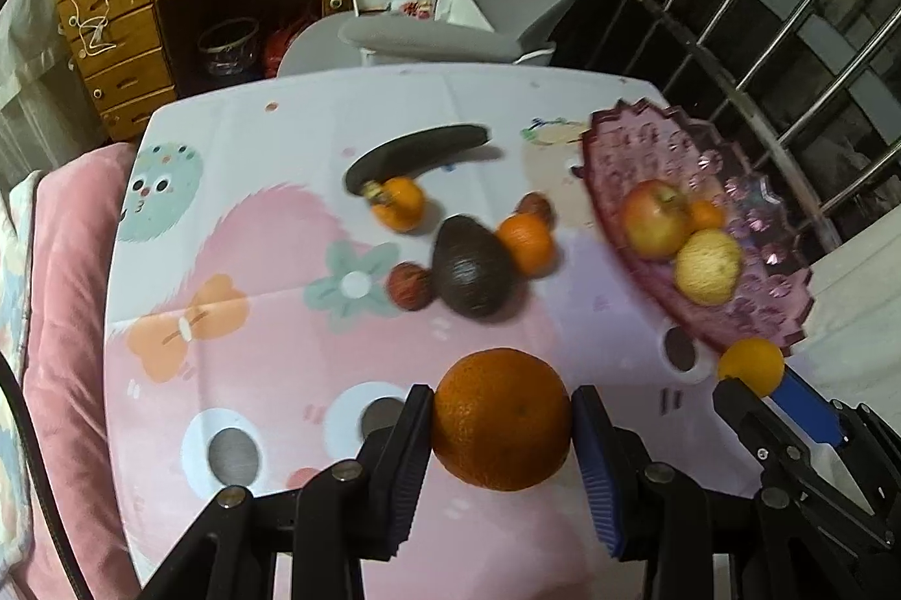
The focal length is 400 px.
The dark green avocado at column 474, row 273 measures 6.1 centimetres across.
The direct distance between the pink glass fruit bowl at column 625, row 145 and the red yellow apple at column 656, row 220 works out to 10.0 centimetres.
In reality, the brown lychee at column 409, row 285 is 3.1 centimetres wide.
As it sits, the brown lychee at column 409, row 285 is 2.7 centimetres tall.
